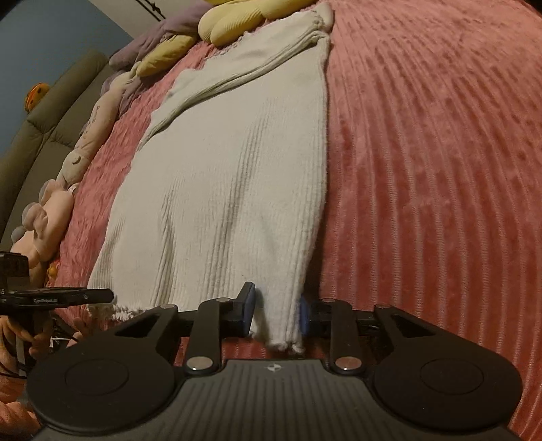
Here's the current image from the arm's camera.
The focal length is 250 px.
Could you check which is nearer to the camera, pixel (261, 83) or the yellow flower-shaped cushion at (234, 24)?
Pixel (261, 83).
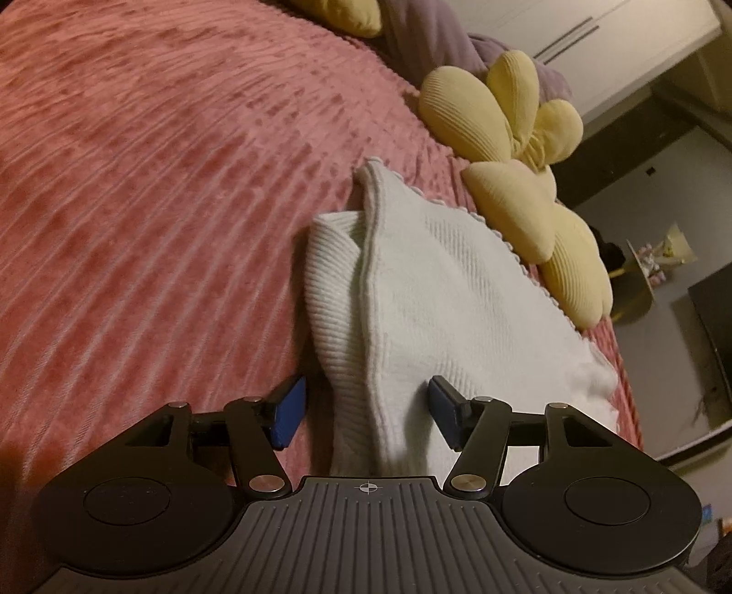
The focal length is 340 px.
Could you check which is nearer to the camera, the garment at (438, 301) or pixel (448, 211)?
The garment at (438, 301).
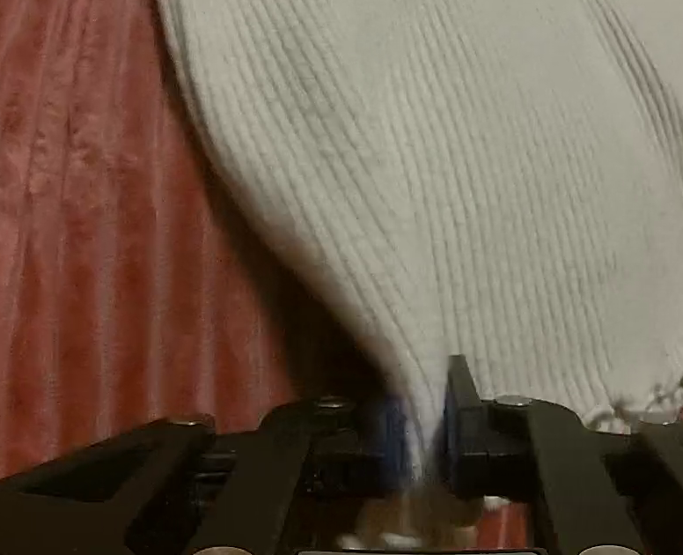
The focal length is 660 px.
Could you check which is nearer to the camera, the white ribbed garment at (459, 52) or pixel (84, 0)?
Pixel (84, 0).
